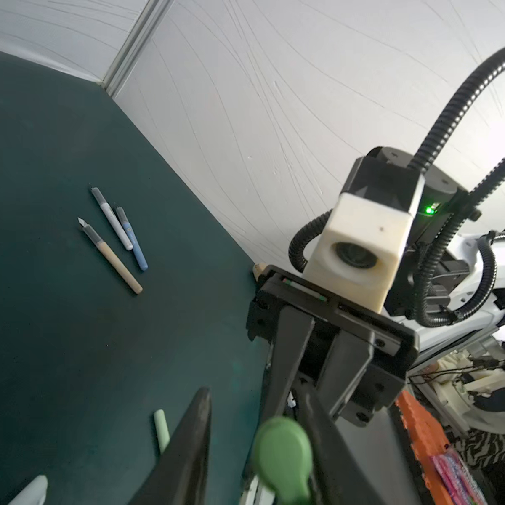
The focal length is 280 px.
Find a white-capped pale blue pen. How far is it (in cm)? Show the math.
Location: (94, 190)
Edge pixels: (93, 187), (130, 250)
Span in pixels = sqrt((130 - 93)^2 + (250 - 187)^2) = 73 px
True span: about 11.4 cm
Distance from the camera = focal length * true span / span in pixels = 280 * 11.4 / 73 = 43.7 cm
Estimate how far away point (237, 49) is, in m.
0.667
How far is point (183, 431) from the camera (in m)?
0.074
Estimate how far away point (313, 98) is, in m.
0.649
